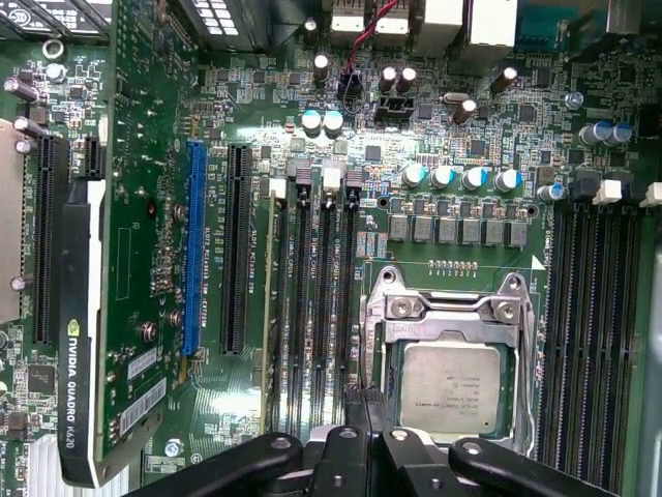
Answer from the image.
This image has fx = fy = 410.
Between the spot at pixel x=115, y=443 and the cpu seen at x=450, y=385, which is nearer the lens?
The spot at pixel x=115, y=443

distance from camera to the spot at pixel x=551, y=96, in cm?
About 18.0 centimeters

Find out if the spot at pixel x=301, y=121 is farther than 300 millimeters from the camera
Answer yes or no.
No

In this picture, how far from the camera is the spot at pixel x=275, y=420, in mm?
About 181 millimeters

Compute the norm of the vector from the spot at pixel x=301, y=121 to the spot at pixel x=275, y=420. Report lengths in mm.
About 133 millimeters

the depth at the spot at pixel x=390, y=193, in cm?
About 18.1 centimeters

